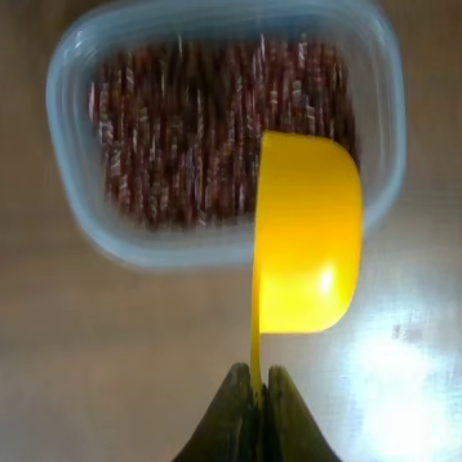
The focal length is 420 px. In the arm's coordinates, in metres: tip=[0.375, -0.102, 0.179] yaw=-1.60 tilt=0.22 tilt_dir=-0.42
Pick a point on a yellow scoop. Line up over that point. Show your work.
Yellow scoop: pixel (309, 204)
Spot straight below the gripper: (244, 251)
Gap right in the picture ~ 0.012 m
Gap up in the picture ~ 0.038 m
Picture right, in the arm's axes = (cos(yaw), sin(yaw)) = (cos(-1.60), sin(-1.60)) = (-0.029, -1.000)
Picture up, in the arm's axes = (-sin(yaw), cos(yaw)) = (1.000, -0.029)
Move = gap right * picture right + gap up * picture up = 0.012 * (-0.029, -1.000) + 0.038 * (1.000, -0.029) = (0.038, -0.013) m
Target = tip + move = (0.375, -0.102) + (0.038, -0.013) = (0.413, -0.115) m
Length of the move = sqrt(0.038**2 + (-0.013)**2) = 0.040 m
Lined up already (within 0.02 m)? 0.040 >= 0.02, so no
